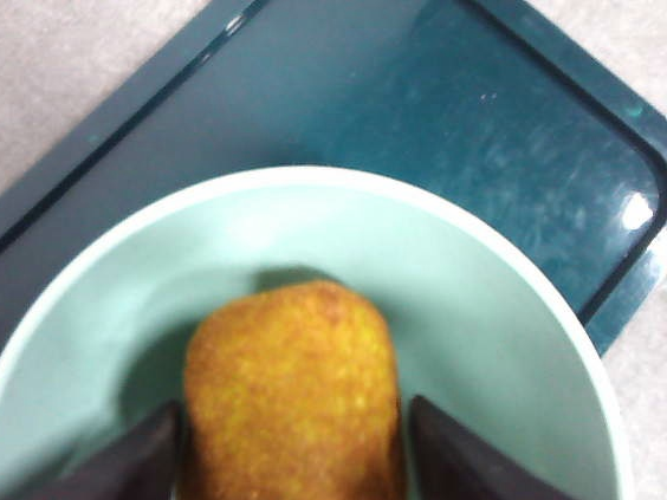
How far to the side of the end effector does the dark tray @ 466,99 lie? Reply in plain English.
The TCP must translate sideways to align with the dark tray @ 466,99, by 2.1 in right.
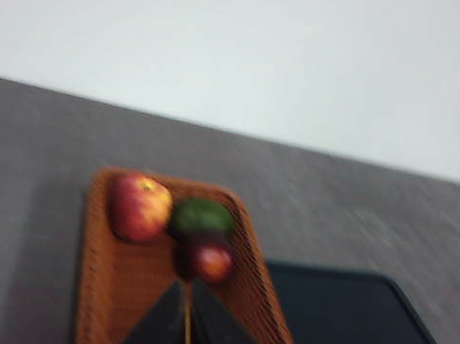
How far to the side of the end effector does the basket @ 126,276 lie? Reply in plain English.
The TCP must translate sideways to align with the basket @ 126,276, by 2.6 in left.
